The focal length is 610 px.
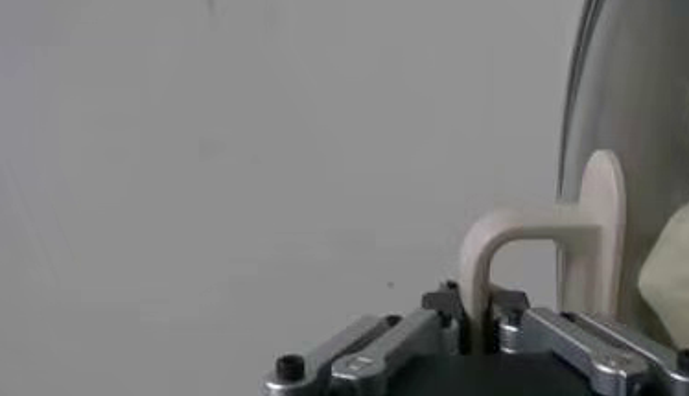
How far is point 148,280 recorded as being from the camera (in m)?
0.529

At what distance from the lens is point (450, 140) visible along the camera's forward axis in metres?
0.475

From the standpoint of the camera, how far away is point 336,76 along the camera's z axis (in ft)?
1.566

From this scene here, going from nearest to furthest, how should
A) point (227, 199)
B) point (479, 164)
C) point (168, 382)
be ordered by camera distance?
point (479, 164) < point (227, 199) < point (168, 382)

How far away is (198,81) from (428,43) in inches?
7.20

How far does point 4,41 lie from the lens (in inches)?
19.83

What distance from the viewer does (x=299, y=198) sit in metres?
0.499

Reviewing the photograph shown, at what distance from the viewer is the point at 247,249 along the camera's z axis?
51.3cm

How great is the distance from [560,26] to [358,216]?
0.723ft

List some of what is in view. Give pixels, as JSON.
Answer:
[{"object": "glass lid", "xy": [656, 32]}]

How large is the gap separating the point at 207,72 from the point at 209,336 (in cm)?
21.5

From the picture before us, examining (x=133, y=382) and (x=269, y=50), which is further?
(x=133, y=382)

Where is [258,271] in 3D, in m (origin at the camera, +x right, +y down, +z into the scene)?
(-0.067, 0.059, 0.515)

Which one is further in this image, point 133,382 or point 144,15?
point 133,382

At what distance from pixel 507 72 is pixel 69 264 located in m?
0.386

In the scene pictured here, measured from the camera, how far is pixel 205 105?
1.623 ft

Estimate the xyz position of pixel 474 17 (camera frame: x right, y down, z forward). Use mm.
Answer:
(101, -141, 455)

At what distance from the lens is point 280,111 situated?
488mm
